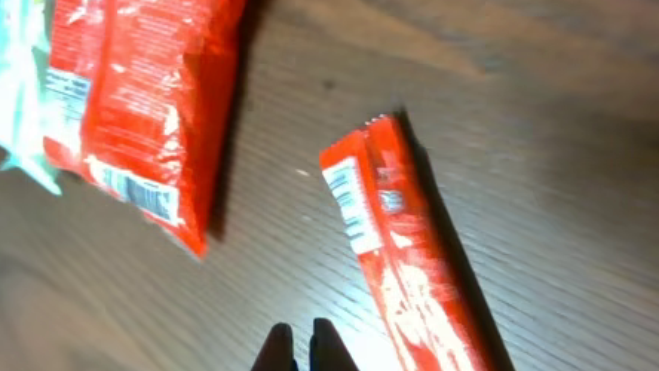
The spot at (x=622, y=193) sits 0.14 m from the camera.
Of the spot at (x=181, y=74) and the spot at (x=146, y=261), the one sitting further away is the spot at (x=146, y=261).
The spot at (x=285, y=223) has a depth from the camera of 0.19 m.
